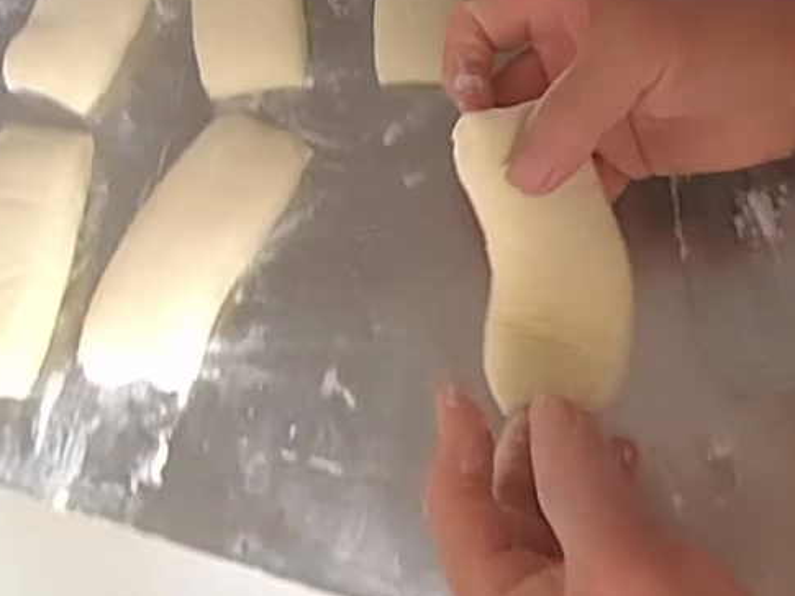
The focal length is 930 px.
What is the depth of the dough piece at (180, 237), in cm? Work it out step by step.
Opposite edges: (257, 119), (112, 389)
Physical span ≈ 12.8 cm
Span in pixels = √((257 - 112)² + (389 - 119)²) = 306 px
Distance from the camera = focal length × physical span / span in pixels = 930 × 12.8 / 306 = 38.9 cm
